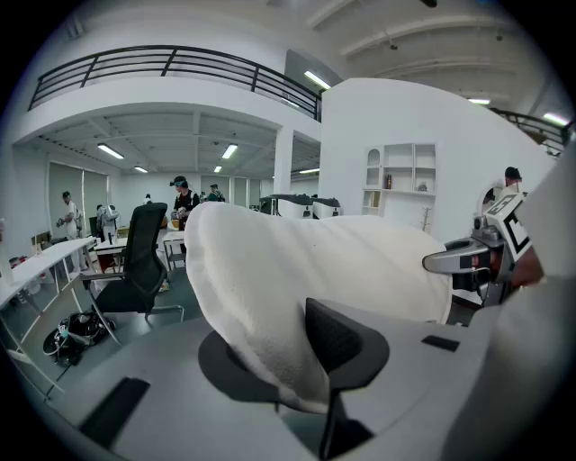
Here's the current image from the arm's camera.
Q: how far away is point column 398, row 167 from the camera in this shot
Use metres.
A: I'd estimate 1.446 metres.
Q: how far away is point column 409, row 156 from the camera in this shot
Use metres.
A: I'd estimate 1.366 metres.
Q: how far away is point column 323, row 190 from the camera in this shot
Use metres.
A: I'd estimate 2.748 metres.
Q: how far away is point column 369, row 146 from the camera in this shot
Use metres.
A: I'd estimate 1.647 metres.
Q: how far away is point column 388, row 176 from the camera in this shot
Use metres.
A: I'd estimate 1.597 metres.
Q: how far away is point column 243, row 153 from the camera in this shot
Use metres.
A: I'd estimate 4.231 metres.
